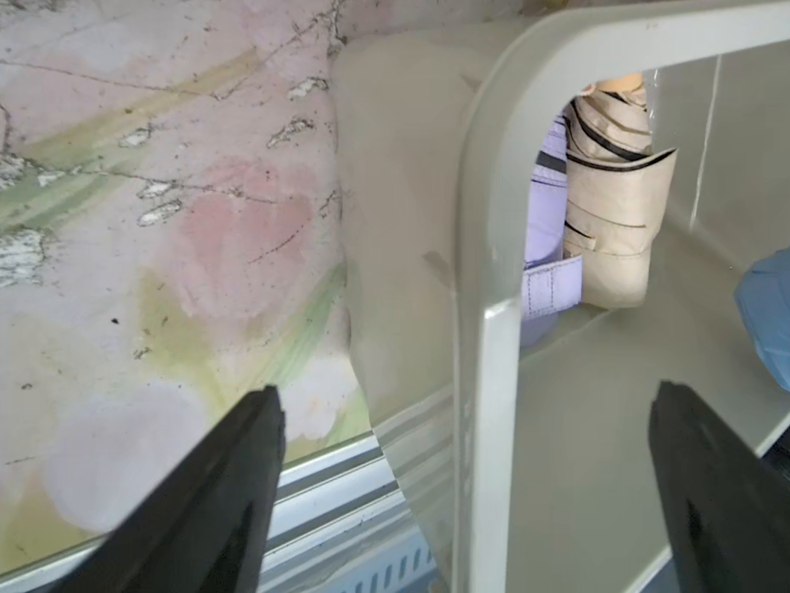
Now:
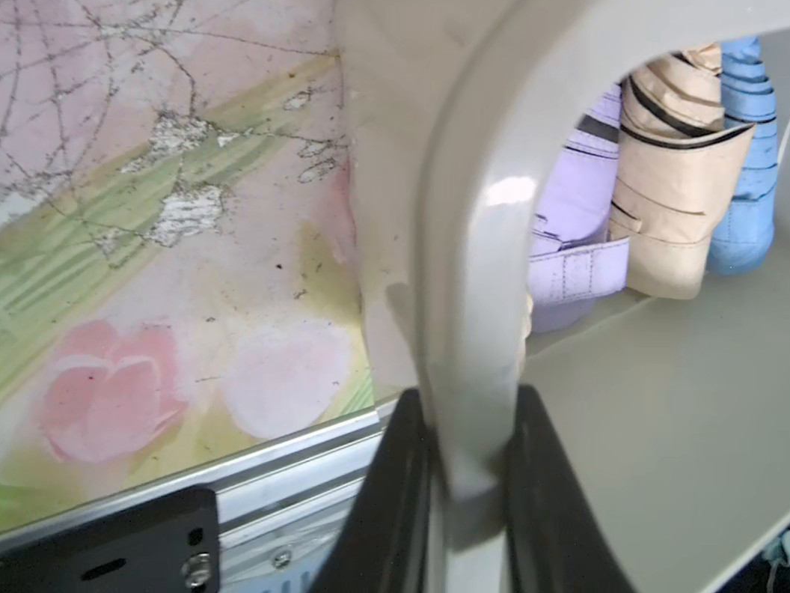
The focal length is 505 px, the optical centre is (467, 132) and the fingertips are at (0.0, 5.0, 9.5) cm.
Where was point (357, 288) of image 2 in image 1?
[213, 345]
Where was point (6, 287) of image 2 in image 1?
out of view
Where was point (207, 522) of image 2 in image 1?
out of view
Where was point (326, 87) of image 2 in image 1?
[169, 124]
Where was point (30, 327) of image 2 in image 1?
out of view
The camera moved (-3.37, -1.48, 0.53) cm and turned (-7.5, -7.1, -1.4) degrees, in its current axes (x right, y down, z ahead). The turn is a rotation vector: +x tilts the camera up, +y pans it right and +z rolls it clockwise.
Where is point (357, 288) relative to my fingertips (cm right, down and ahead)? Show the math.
In image 1: (213, 345)
Lens distortion: small
Corrected for the turn = (213, 345) rotated by (7.5, 7.1, 1.4) degrees = (292, 257)
Parallax in x = 292 - 357 = -65 px
Pixels from centre = 292 - 467 = -175 px
Depth = (focal length * move right - pixels from centre * move ahead) / parallax = (505 * (-3.37) - (-175) * 0.53) / (-65) = (-1701.85 - (-92.75)) / (-65) = -1609.1 / (-65) = 24.8 cm
Right of the camera ≈ -5.4 cm
Down from the camera ≈ 7.2 cm
Offset = (right, down, depth) - fingertips = (-5.4, 7.2, 24.8) - (0.0, 5.0, 9.5) = (-5.4, 2.2, 15.3) cm
Is that point where the fingertips would close? no
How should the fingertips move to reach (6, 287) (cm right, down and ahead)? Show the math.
In image 1: out of view, so can't triangulate
Estimated depth ≈ 17.0 cm
Right of the camera ≈ -15.6 cm
Down from the camera ≈ 4.9 cm
Offset = (right, down, depth) - fingertips = (-15.6, 4.9, 17.0) - (0.0, 5.0, 9.5) = (-15.6, -0.1, 7.5) cm
Is that point where the fingertips would close? no
